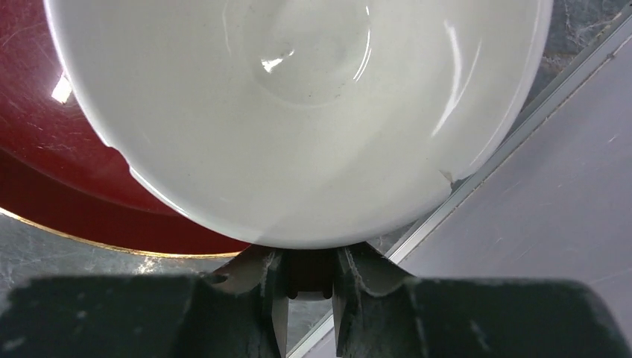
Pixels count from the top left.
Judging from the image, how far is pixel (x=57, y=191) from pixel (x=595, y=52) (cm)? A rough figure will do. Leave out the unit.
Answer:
31
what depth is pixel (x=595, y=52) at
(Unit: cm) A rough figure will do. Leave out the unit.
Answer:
19
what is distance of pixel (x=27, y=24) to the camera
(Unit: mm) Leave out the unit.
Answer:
140
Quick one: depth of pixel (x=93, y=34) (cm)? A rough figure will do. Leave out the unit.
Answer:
8
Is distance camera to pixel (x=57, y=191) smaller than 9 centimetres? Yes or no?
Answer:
No.
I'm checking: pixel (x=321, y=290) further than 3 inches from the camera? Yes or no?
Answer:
Yes.
